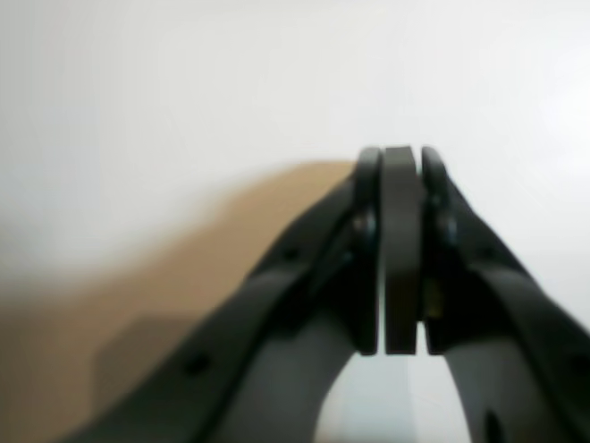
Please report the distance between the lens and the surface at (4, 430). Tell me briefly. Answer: Somewhere near 5.9 inches.
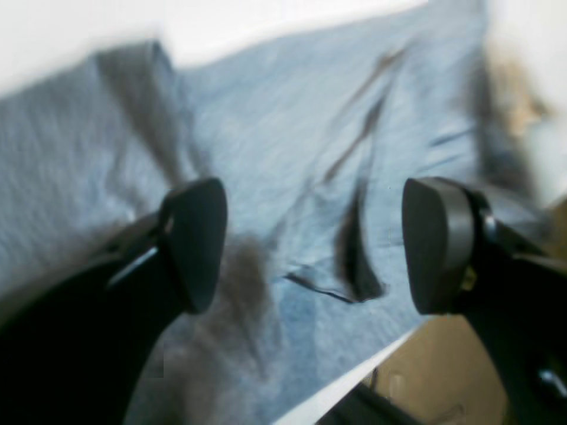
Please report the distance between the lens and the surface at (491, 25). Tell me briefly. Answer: Somewhere near 10.6 inches.
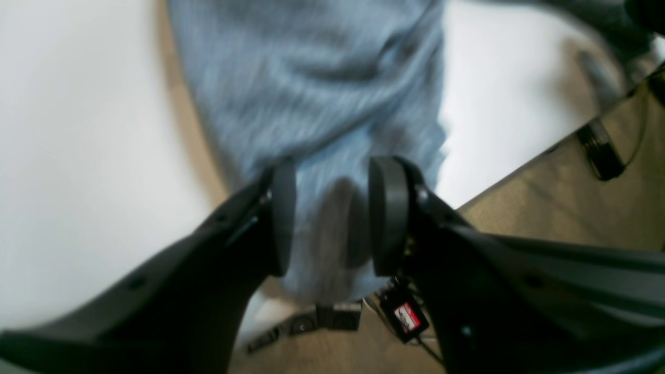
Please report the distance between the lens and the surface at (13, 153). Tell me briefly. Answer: Somewhere near 4.8 inches.
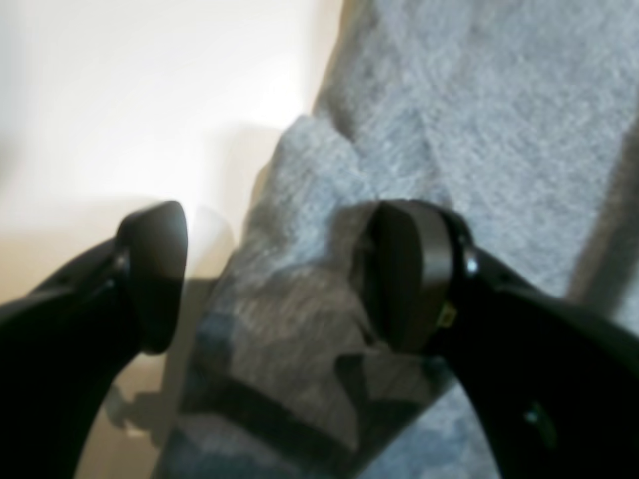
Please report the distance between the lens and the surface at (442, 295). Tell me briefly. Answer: Somewhere near 3.1 inches.
